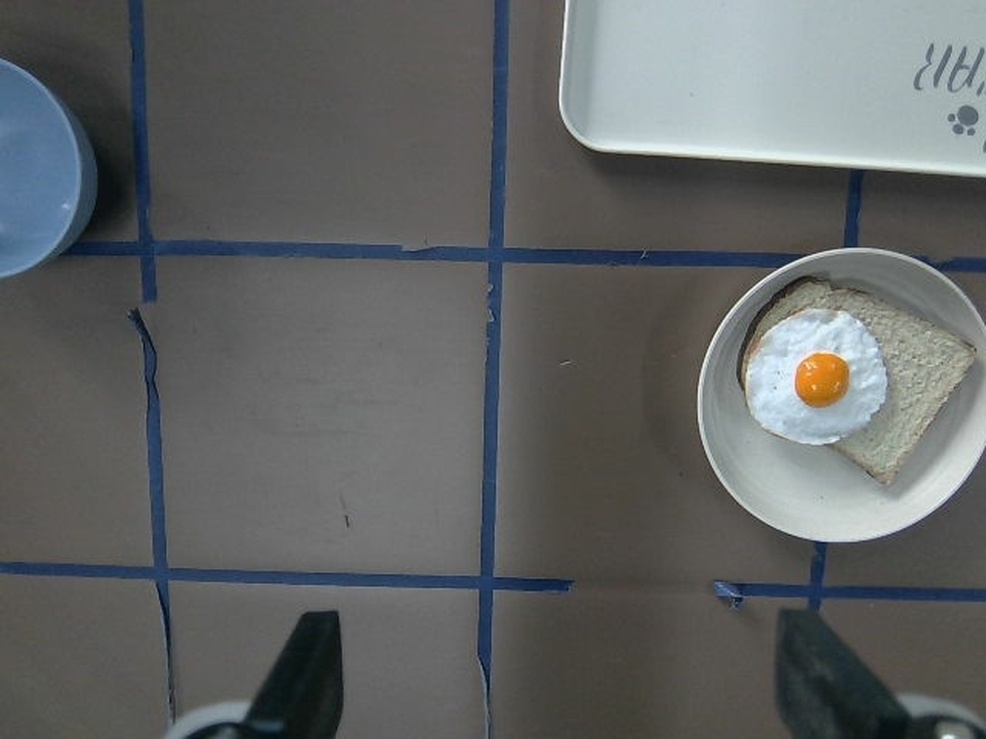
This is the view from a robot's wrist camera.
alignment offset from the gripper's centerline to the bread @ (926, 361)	Right 27 centimetres / up 3 centimetres.
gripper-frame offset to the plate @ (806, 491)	Right 20 centimetres / down 7 centimetres / forward 34 centimetres.
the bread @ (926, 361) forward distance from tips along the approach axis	32 centimetres.
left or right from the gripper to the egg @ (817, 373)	Right.
